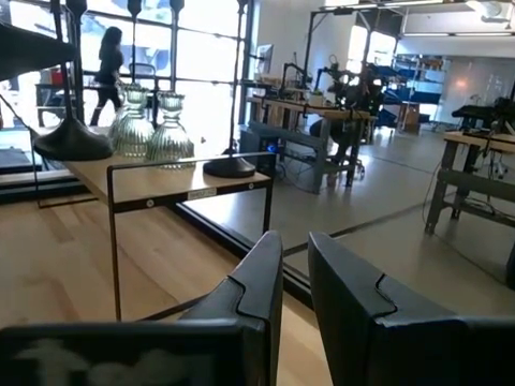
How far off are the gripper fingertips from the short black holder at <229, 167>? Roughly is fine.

~33 cm

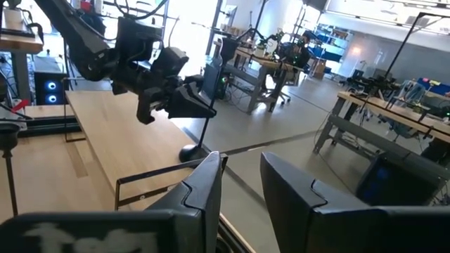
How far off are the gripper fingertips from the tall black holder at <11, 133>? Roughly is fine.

~36 cm

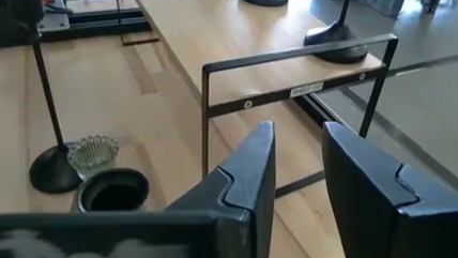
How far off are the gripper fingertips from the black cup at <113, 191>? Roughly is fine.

~12 cm

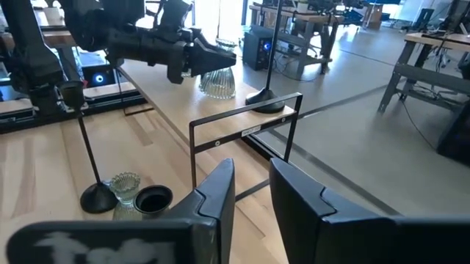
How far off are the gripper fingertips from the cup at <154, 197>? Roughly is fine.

~14 cm

